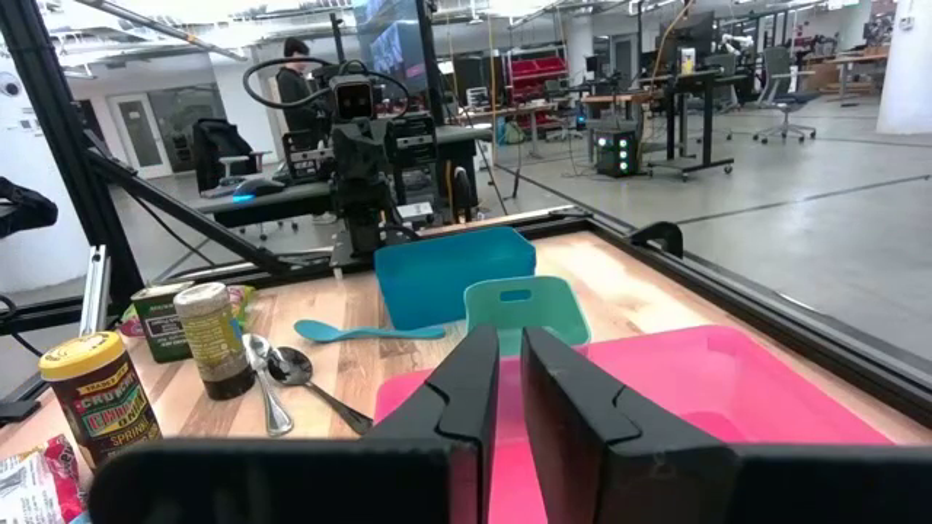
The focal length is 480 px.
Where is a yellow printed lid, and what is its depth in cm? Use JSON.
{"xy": [85, 354], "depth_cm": 33.2}
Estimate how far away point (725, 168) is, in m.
4.458
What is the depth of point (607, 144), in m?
4.504
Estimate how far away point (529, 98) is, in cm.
461.5
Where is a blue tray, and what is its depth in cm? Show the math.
Pixel: (423, 284)
Edge pixels: (382, 291), (535, 263)
Span in the image = sqrt((535 - 382)^2 + (291 - 263)^2) = 156 px
True span ≈ 17.6 cm
Distance from the camera = focal length * true span / span in the image = 480 * 17.6 / 156 = 54.2 cm
